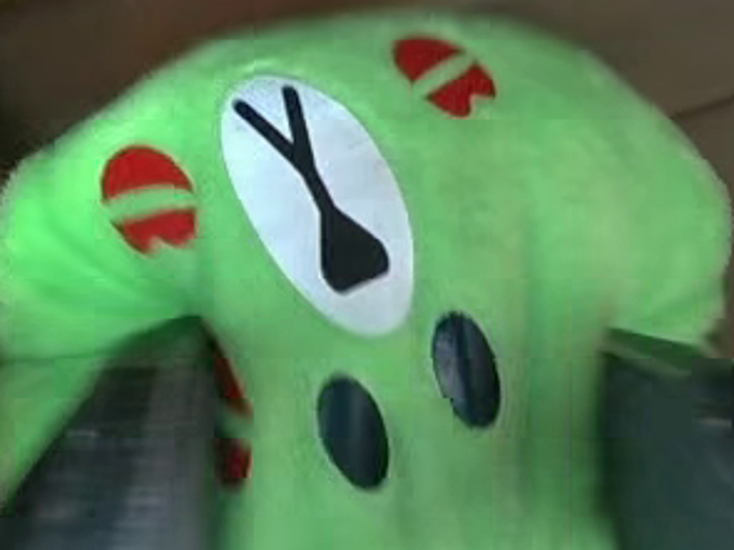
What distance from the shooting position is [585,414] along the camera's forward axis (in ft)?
0.318

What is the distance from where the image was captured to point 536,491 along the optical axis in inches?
3.70

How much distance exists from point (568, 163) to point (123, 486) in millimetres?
54

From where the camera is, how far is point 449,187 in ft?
0.309

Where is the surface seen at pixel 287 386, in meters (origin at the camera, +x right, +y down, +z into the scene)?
(-0.007, 0.010, 0.090)

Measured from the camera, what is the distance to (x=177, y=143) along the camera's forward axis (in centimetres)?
9.2

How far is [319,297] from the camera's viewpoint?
91 millimetres

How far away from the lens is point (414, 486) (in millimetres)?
90

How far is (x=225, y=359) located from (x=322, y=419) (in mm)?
11

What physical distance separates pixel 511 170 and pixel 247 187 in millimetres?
26

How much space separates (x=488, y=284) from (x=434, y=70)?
2.3 centimetres

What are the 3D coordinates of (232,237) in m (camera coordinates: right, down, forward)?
(-0.012, -0.003, 0.091)

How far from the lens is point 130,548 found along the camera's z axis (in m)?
0.065

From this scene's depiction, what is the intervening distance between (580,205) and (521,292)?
0.011m

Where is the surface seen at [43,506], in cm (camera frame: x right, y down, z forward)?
(-2.3, 1.6, 6.8)

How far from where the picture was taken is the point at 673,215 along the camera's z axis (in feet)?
0.344

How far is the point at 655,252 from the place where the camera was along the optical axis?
0.103 meters
